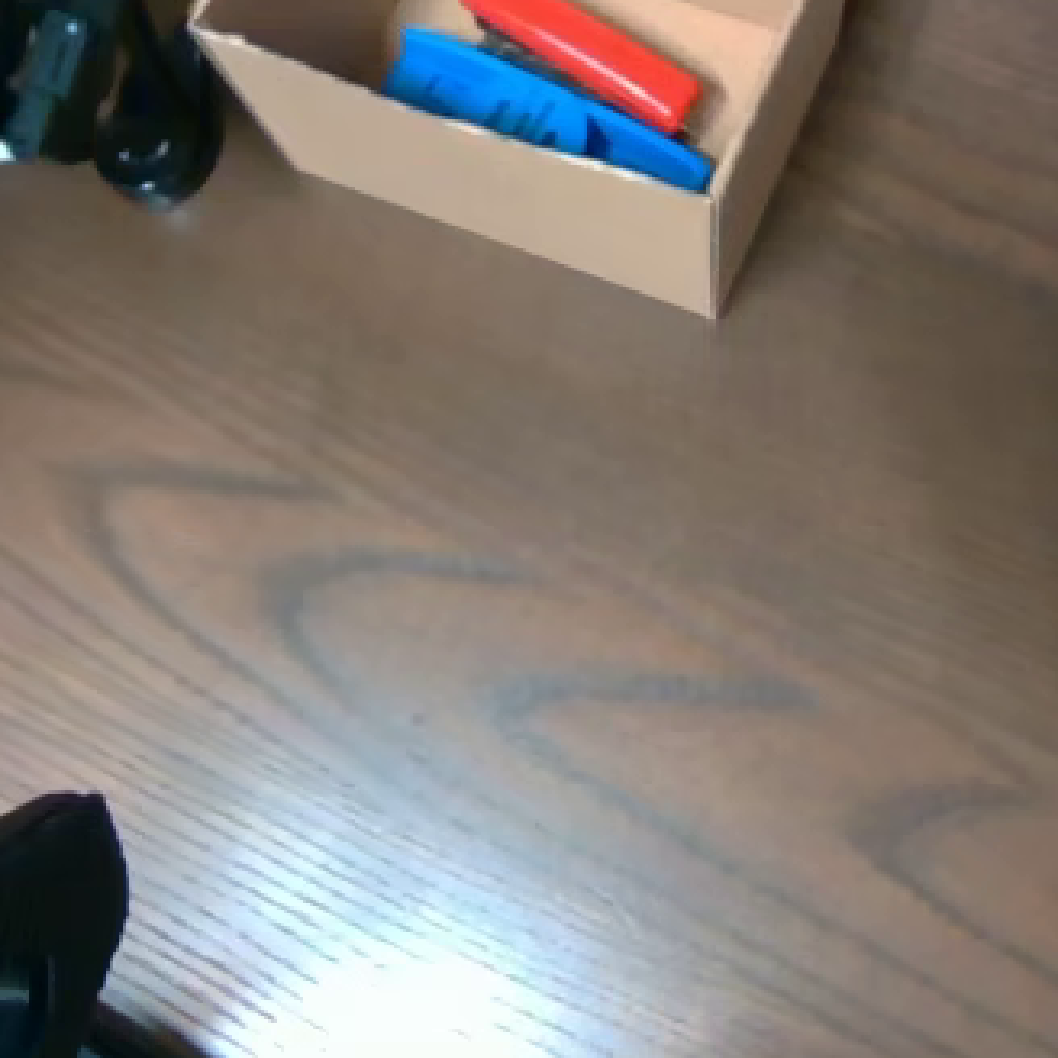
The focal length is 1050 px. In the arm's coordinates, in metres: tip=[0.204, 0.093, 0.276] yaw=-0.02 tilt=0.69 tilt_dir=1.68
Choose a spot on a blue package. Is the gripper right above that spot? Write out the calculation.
Blue package: pixel (453, 79)
Going straight down, the gripper lands at: (685, 784)
Error right in the image: about -0.088 m
Error up in the image: about 0.266 m
Image right, in the arm's axes = (cos(yaw), sin(yaw)) = (cos(-0.02), sin(-0.02)) = (1.000, -0.020)
Image up, in the arm's axes = (-sin(yaw), cos(yaw)) = (0.020, 1.000)
Move = error right * image right + error up * image up = -0.088 * (1.000, -0.020) + 0.266 * (0.020, 1.000) = (-0.083, 0.268) m
Target = tip + move = (0.204, 0.093) + (-0.083, 0.268) = (0.121, 0.361) m
Distance to move = sqrt((-0.083)^2 + 0.268^2) = 0.281 m
Lined up (within 0.02 m)? 0.281 >= 0.02, so no
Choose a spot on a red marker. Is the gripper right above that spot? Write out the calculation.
Red marker: pixel (588, 49)
Going straight down, the gripper lands at: (685, 784)
Error right in the image: about -0.033 m
Error up in the image: about 0.269 m
Image right, in the arm's axes = (cos(yaw), sin(yaw)) = (cos(-0.02), sin(-0.02)) = (1.000, -0.020)
Image up, in the arm's axes = (-sin(yaw), cos(yaw)) = (0.020, 1.000)
Move = error right * image right + error up * image up = -0.033 * (1.000, -0.020) + 0.269 * (0.020, 1.000) = (-0.028, 0.270) m
Target = tip + move = (0.204, 0.093) + (-0.028, 0.270) = (0.176, 0.363) m
Distance to move = sqrt((-0.028)^2 + 0.270^2) = 0.271 m
Lined up (within 0.02 m)? 0.271 >= 0.02, so no
